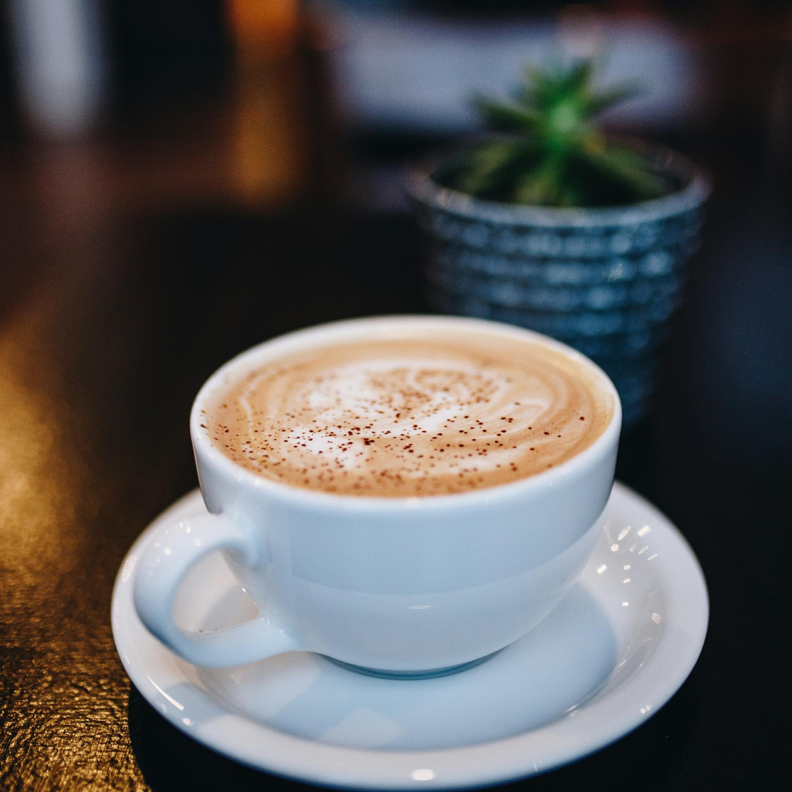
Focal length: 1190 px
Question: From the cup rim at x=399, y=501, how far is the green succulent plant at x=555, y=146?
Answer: 20.4 centimetres

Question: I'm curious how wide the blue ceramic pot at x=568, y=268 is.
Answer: 8.7 centimetres

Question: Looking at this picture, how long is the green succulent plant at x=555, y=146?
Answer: 8.3 centimetres

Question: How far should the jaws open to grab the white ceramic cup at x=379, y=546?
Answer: 10.6 centimetres

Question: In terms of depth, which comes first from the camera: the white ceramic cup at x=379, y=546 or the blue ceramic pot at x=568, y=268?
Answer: the white ceramic cup

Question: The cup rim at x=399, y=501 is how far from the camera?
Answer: 25.9 centimetres

